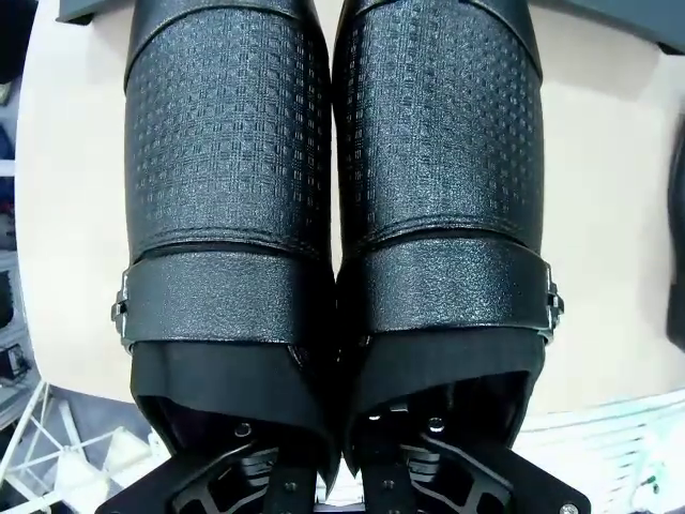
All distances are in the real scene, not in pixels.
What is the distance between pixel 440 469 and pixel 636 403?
635 millimetres

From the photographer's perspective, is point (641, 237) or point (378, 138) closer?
point (378, 138)

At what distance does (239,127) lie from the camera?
0.322 ft

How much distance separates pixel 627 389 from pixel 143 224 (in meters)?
0.47

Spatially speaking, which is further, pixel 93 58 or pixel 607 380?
pixel 607 380

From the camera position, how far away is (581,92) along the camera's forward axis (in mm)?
287

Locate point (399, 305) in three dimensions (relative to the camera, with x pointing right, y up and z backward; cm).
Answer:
(1.5, -1.1, -9.7)

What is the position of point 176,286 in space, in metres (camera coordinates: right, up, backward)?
(-0.043, -0.006, -0.094)

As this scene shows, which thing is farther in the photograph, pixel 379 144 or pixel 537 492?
pixel 379 144

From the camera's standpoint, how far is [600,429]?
19.39 inches

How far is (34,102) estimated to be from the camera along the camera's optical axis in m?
0.29

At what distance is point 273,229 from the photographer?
3.96 inches

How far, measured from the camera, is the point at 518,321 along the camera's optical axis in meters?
0.10

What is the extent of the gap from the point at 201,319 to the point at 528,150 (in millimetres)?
105

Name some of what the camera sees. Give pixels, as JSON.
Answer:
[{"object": "textured shoes", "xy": [333, 193]}]

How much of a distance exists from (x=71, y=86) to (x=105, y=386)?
0.31m

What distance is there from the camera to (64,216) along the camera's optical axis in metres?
0.31

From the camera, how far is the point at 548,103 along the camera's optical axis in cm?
29.0
